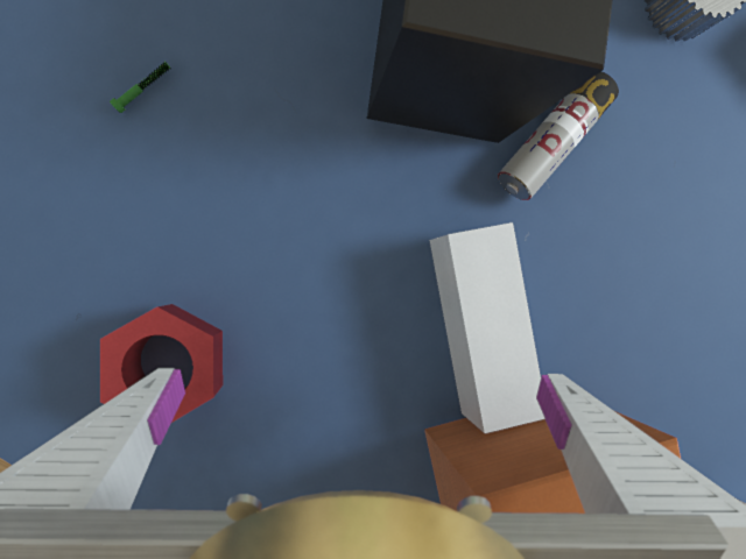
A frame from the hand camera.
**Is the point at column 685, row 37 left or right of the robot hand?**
right

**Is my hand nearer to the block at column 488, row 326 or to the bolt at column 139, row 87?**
the block

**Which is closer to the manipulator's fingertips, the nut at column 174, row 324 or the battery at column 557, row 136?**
the nut

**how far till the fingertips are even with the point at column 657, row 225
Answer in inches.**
roughly 3.0 in

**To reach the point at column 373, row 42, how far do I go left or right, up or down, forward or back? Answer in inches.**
0.1 in right, then 2.9 in up, then 3.7 in forward

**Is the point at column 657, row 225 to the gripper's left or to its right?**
right

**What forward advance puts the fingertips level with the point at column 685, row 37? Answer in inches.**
roughly 4.3 in

